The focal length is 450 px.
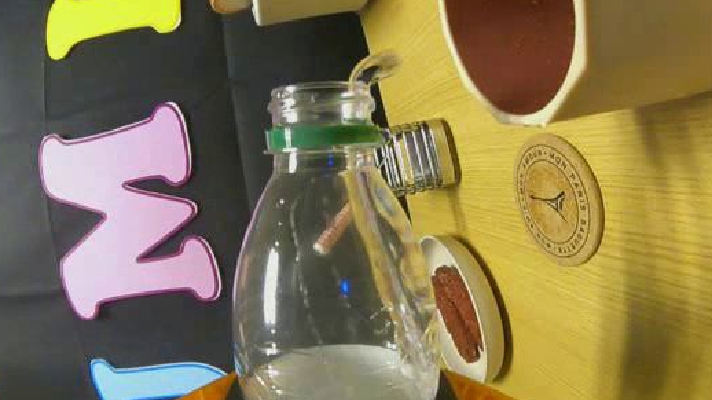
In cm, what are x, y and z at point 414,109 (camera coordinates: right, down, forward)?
(7.1, -12.6, 53.5)

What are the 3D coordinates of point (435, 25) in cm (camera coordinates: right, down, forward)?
(7.7, -19.5, 40.5)

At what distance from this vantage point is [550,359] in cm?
32.2

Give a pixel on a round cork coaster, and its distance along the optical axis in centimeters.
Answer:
[560, 200], 27.4 centimeters

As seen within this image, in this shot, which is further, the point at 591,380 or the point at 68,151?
the point at 68,151

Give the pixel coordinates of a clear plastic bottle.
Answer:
(333,329)

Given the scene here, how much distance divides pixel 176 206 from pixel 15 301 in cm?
40.0

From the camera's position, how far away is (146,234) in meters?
0.665

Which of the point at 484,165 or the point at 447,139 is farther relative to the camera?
the point at 447,139

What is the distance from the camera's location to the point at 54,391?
63.4 cm

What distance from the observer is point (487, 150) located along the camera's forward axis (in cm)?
37.4

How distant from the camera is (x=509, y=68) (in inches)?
6.16

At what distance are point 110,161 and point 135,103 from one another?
0.118 meters

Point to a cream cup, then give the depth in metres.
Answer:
(599, 13), 0.087 metres

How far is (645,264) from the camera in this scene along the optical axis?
20.6 cm

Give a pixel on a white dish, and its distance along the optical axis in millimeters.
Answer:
[468, 308], 422 millimeters

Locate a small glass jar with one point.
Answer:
[418,158]

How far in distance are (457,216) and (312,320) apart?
1.273 ft

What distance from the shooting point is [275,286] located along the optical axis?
4.24 inches

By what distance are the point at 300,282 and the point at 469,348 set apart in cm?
38.4

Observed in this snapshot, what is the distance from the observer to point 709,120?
0.477ft

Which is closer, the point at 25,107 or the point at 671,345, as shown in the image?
the point at 671,345
